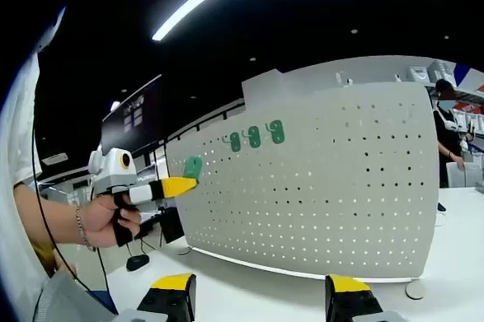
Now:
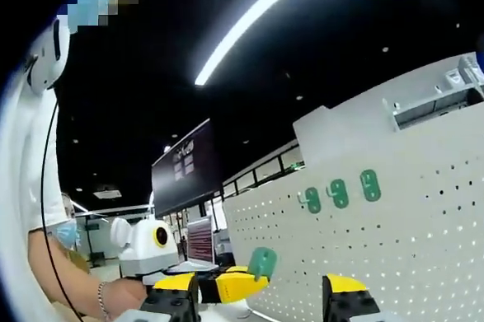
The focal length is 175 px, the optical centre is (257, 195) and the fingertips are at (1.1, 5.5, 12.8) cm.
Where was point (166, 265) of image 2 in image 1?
[128, 182]
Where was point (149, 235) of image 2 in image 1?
[118, 157]
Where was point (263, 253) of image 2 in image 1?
[193, 160]
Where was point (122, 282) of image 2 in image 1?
[95, 199]
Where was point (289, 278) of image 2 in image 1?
[226, 219]
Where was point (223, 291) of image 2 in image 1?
[166, 187]
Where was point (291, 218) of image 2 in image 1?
[218, 156]
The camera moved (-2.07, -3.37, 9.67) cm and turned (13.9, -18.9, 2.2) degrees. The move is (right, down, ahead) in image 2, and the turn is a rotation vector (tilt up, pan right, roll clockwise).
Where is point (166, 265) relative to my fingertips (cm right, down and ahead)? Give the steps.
Match in image 1: (128, 182)
Lens distortion: too large to triangulate
Depth ≈ 17.8 cm
Right of the camera ≈ -11.0 cm
Down from the camera ≈ 8.5 cm
From the fingertips = (right, down, depth) - fingertips = (-11.0, 8.5, 17.8) - (1.1, 5.5, 12.8) = (-12.1, 3.0, 5.0) cm
Between the fingers? no
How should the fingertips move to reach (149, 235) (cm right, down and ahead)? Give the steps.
Match in image 1: (118, 157)
Lens distortion: too large to triangulate
Depth ≈ 16.6 cm
Right of the camera ≈ -12.1 cm
Down from the camera ≈ 4.5 cm
From the fingertips = (right, down, depth) - fingertips = (-12.1, 4.5, 16.6) - (1.1, 5.5, 12.8) = (-13.2, -1.0, 3.8) cm
Between the fingers? no
